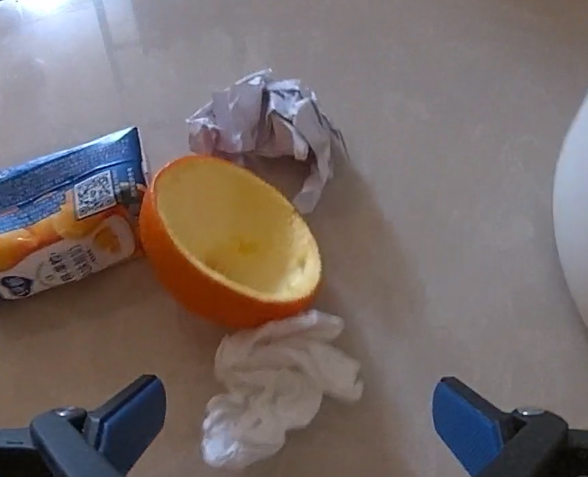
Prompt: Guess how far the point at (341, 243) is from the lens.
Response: 221 millimeters.

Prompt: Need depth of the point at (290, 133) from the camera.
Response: 223 millimeters.

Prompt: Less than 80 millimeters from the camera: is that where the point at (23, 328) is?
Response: No.

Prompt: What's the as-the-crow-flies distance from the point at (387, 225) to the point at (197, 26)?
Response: 179 millimeters.

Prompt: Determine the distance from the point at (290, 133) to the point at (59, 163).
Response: 101 millimeters.

